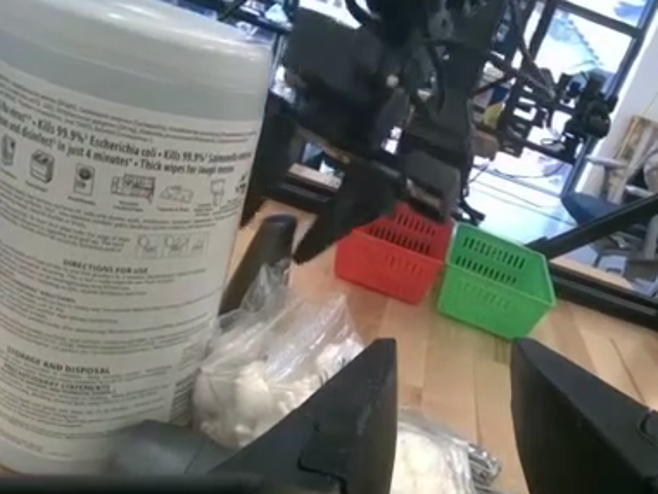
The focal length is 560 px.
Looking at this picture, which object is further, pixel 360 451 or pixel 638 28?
pixel 638 28

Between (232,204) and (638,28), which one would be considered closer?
(232,204)

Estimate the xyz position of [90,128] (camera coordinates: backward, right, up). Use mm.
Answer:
(-212, -83, 41)

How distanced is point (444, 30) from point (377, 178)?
114 millimetres

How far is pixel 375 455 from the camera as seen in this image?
7.3 centimetres

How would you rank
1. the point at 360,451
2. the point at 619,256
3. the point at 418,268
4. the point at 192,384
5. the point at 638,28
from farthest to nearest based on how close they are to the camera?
the point at 638,28 → the point at 619,256 → the point at 418,268 → the point at 192,384 → the point at 360,451

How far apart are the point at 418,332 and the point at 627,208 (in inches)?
13.08

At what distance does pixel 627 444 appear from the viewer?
2.34 inches

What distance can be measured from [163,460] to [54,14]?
0.595ft

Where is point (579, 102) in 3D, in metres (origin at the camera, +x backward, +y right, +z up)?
(-1.760, 0.825, 0.478)

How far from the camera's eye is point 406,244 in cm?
65.6

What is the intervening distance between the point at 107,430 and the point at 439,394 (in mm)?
243

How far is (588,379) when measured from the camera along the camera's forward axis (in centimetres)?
8.0

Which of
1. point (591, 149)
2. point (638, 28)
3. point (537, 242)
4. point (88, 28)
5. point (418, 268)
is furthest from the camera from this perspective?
point (638, 28)

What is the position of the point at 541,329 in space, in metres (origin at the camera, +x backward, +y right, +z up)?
(-0.578, 0.230, -0.089)

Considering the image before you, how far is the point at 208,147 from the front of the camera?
0.761 ft

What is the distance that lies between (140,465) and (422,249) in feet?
1.480

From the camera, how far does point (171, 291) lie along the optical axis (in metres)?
0.254

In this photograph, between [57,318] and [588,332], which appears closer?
[57,318]

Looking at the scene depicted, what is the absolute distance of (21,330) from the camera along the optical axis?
24.8 centimetres

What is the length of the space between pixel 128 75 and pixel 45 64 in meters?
0.027

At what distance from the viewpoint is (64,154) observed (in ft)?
0.708

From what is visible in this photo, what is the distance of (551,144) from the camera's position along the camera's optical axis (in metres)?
1.989
